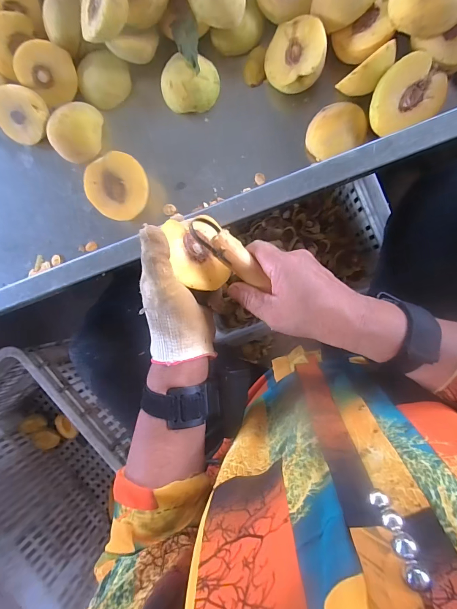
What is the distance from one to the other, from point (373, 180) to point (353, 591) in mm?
483

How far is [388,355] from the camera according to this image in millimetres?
244

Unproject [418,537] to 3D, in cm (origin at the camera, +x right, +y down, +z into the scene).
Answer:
(9.3, 11.4, 15.9)

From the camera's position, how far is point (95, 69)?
37.9 centimetres

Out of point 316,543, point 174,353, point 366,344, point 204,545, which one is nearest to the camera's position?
point 316,543

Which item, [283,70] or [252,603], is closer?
[252,603]

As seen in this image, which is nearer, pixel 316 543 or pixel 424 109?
pixel 316 543

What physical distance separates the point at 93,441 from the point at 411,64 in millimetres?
666

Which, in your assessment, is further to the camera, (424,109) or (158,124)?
(158,124)

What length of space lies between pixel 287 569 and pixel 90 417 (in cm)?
52.0

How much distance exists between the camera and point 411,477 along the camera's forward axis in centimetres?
18.4

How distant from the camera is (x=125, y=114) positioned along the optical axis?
406 mm

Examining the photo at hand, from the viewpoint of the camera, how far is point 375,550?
0.510ft

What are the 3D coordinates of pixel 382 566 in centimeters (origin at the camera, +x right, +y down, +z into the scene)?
(7.1, 12.1, 14.9)

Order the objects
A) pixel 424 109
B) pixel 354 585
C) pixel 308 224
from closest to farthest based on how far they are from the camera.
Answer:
pixel 354 585, pixel 424 109, pixel 308 224

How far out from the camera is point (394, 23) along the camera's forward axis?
31.4cm

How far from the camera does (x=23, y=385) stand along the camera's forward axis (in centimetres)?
76.2

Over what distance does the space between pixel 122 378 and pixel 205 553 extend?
0.838 ft

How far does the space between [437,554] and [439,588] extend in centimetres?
1.5

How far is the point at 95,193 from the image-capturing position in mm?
373

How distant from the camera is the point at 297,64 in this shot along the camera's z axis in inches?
13.46

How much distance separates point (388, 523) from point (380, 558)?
0.018 meters

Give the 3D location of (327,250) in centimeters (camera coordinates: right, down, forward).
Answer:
(19.2, -10.5, 63.2)
